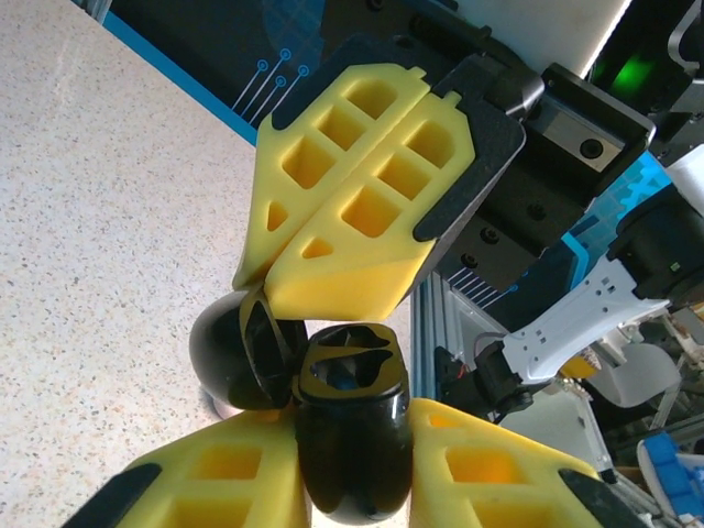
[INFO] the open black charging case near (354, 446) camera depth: 65 mm
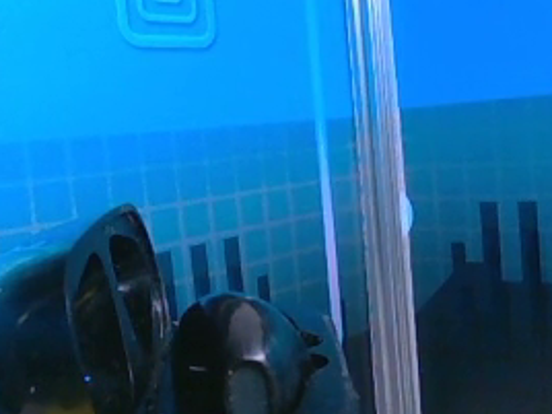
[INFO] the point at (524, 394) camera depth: 861 mm
